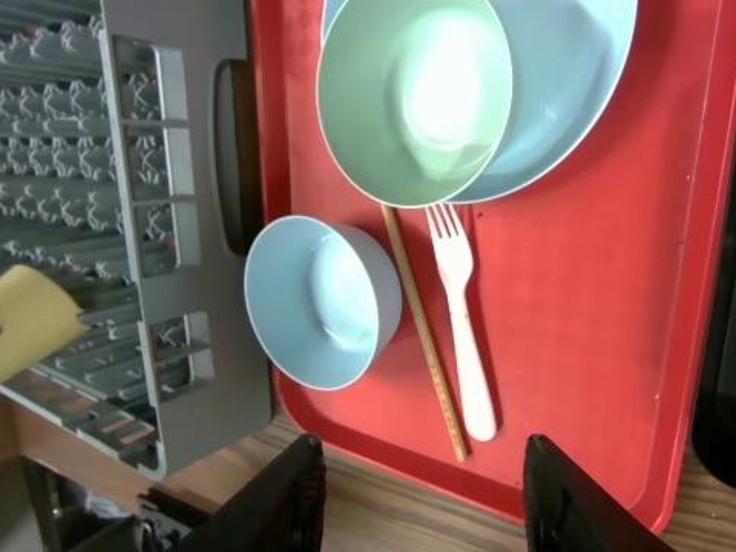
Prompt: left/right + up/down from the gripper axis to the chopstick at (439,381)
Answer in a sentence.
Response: To center the chopstick at (439,381) on the tool axis, the gripper moves 0.010 metres to the right and 0.135 metres down.

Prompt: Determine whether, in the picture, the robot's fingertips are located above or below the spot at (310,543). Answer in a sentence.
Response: In the picture, the robot's fingertips are above the spot at (310,543).

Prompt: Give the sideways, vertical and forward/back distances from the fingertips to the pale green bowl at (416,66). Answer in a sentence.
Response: The fingertips will meet the pale green bowl at (416,66) after a gripper-frame move of 0.006 metres to the left, 0.061 metres up and 0.252 metres forward.

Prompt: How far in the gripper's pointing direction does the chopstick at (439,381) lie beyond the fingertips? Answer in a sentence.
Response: Counting only the direction the gripper points, the chopstick at (439,381) is ahead of the jaw tips by 0.206 metres.

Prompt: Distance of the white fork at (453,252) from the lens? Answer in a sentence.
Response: The camera is separated from the white fork at (453,252) by 0.309 metres.

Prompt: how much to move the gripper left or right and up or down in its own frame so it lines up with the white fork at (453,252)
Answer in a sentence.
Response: In the end effector's frame, pointing the fingers straight at the white fork at (453,252) calls for a shift of 0.017 metres to the right and 0.044 metres down.

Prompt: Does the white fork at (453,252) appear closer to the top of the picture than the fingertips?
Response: Yes.

